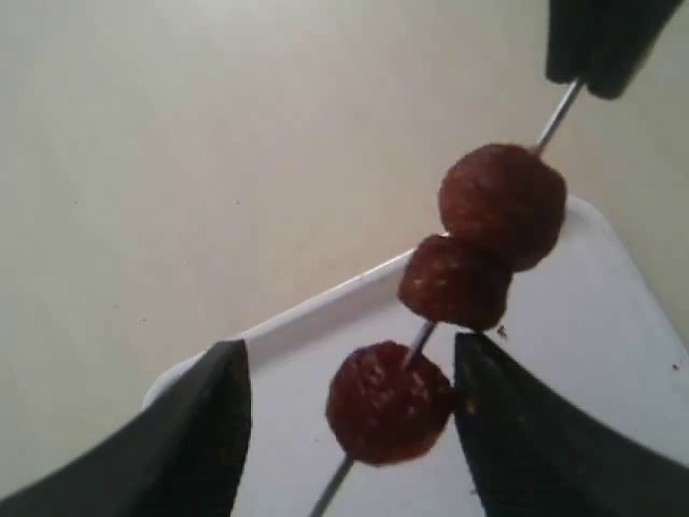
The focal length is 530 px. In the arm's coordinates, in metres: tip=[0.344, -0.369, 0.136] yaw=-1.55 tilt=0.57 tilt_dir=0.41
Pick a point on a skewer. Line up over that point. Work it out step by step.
Skewer: at (342, 471)
Where the gripper would land: (349, 375)
Offset right in the image: about -0.037 m
Offset up in the image: about -0.060 m
Image right, in the arm's axes = (cos(yaw), sin(yaw)) = (cos(-1.55), sin(-1.55)) = (0.021, -1.000)
Image up, in the arm's axes = (-sin(yaw), cos(yaw)) = (1.000, 0.021)
Move = offset right * image right + offset up * image up = -0.037 * (0.021, -1.000) + (-0.060) * (1.000, 0.021) = (-0.061, 0.036) m
Goal = tip + move = (0.344, -0.369) + (-0.061, 0.036) = (0.283, -0.333) m
Distance to move = sqrt((-0.061)^2 + 0.036^2) = 0.071 m
Already lined up (within 0.02 m)? 0.071 >= 0.02, so no
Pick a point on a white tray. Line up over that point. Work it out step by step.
White tray: at (587, 325)
Where the gripper would land: (349, 375)
Offset right in the image: about 0.079 m
Offset up in the image: about 0.010 m
Image right, in the arm's axes = (cos(yaw), sin(yaw)) = (cos(-1.55), sin(-1.55)) = (0.021, -1.000)
Image up, in the arm's axes = (-sin(yaw), cos(yaw)) = (1.000, 0.021)
Move = offset right * image right + offset up * image up = 0.079 * (0.021, -1.000) + 0.010 * (1.000, 0.021) = (0.012, -0.079) m
Goal = tip + move = (0.344, -0.369) + (0.012, -0.079) = (0.356, -0.448) m
Distance to move = sqrt(0.012^2 + (-0.079)^2) = 0.080 m
Already lined up (within 0.02 m)? 0.080 >= 0.02, so no
